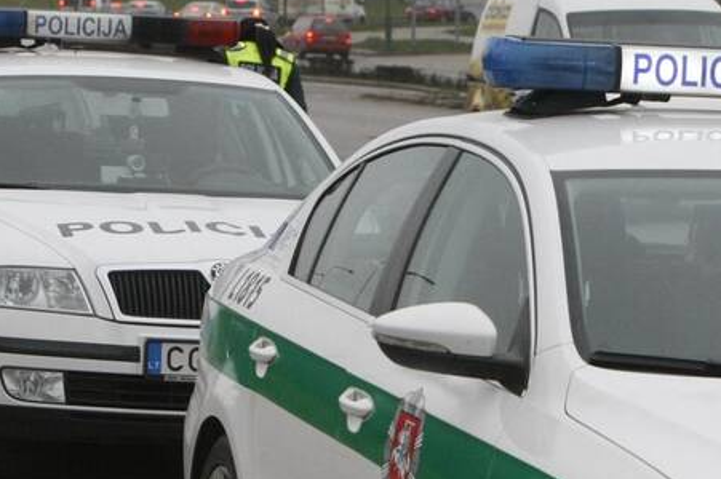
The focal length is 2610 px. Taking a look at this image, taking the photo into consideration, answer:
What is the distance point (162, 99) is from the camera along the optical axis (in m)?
10.7

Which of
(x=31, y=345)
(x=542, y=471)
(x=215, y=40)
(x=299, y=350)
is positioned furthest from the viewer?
(x=215, y=40)

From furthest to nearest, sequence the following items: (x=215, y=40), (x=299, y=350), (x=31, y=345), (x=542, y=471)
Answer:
(x=215, y=40) > (x=31, y=345) > (x=299, y=350) > (x=542, y=471)

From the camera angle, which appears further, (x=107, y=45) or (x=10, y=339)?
(x=107, y=45)

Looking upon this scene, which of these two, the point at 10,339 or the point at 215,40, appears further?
the point at 215,40

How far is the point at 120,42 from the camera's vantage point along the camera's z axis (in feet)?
37.9

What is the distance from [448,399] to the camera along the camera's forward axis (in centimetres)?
522

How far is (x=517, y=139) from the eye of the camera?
5.72 m

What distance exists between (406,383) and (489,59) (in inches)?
31.9

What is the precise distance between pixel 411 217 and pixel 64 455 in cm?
468

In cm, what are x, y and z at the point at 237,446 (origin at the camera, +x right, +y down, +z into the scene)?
(-31, 52, 653)

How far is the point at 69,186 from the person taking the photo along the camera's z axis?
10197 mm

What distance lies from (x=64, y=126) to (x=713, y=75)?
490cm

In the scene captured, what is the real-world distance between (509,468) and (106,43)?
7.04 metres

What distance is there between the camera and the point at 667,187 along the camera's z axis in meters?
5.48

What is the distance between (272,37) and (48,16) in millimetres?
3445

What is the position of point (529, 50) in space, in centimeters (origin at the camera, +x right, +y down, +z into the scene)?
(38, -43, 591)

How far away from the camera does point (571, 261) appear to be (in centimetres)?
524

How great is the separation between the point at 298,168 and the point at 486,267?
5.03 meters

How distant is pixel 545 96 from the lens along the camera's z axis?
6033 mm

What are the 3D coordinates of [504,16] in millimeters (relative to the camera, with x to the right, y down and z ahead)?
(1480, -2299, 27068)

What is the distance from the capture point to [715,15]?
24965 mm

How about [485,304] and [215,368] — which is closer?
[485,304]
